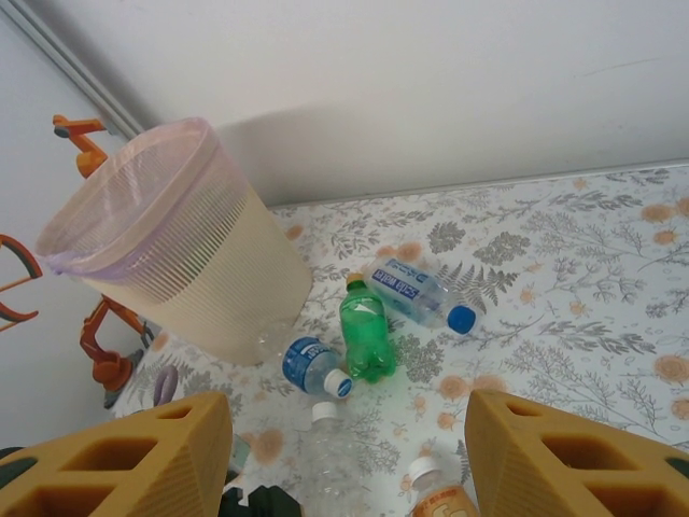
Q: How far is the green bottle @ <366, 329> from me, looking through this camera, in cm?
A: about 53.6 cm
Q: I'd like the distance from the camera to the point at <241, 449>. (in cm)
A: about 46.7 cm
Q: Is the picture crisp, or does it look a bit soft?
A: A bit soft and grainy
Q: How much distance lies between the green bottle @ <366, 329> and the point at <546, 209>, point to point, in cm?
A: about 30.3 cm
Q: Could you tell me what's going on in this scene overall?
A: Several plastic bottles lie scattered on a surface with a floral and leaf pattern, next to a cream-coloured bin with a thin liner. Two yellow gripper fingers reach in from the bottom, and a plain pale wall stands behind. Some orange mechanical-looking parts are visible on the left.
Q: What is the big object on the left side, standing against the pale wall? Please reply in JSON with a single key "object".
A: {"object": "waste bin with a plastic liner"}
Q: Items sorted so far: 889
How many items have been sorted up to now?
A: 889 items
